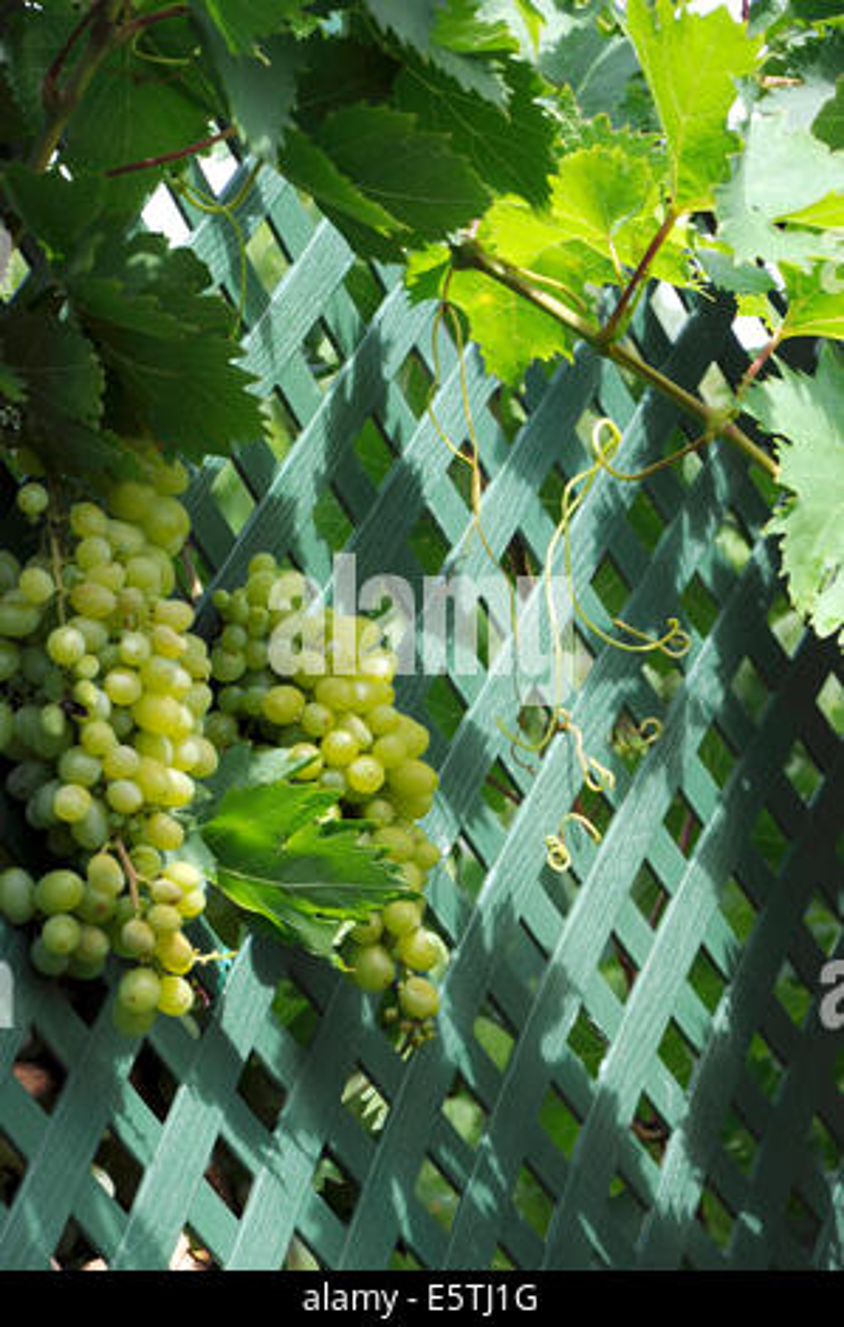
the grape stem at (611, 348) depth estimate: 1.29 m
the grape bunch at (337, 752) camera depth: 1.16 m
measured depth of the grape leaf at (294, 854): 1.11 m
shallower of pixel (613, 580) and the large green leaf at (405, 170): The large green leaf at (405, 170)
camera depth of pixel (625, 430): 1.45 m
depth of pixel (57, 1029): 1.10 m
